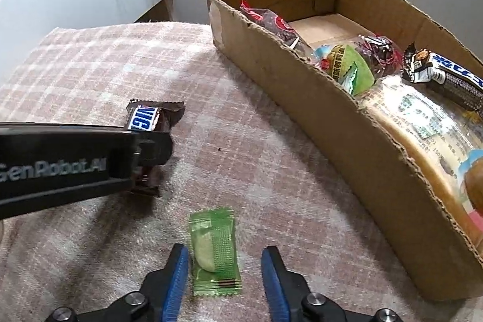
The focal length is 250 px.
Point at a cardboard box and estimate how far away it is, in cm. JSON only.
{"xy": [332, 4], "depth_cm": 19.6}
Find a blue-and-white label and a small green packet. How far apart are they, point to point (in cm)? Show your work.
Blue-and-white label: at (145, 116), depth ≈ 14.4 cm
Small green packet: at (212, 228), depth ≈ 13.0 cm
Gap across the image ≈ 7.9 cm
Depth gap = 14.4 - 13.0 = 1.4 cm
Total distance = √(gap across the image² + depth gap²) = √(7.9² + 1.4²) = 8.0 cm
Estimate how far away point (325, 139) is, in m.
0.127
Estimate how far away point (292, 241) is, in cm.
12.7
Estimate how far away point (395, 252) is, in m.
0.115
